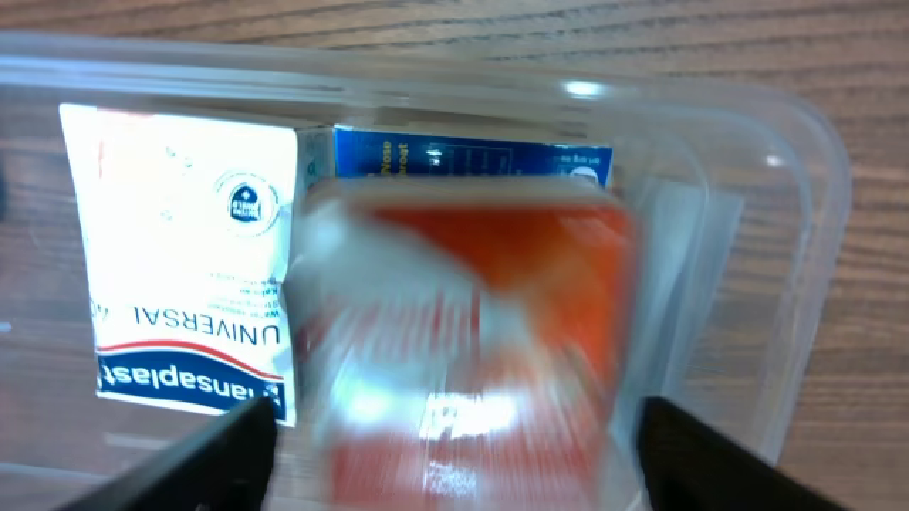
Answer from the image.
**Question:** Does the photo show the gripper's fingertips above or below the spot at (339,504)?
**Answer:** In the photo, the gripper's fingertips are above the spot at (339,504).

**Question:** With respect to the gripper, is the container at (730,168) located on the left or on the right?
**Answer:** From what I can see, right.

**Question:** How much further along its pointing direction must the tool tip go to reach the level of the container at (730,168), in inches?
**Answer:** I'd say 3.9 in.

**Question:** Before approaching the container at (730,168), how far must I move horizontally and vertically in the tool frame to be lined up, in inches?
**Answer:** Move the gripper 4.1 in right and 1.1 in up.

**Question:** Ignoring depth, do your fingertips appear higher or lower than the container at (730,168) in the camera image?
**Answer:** The fingertips are lower in the camera image.

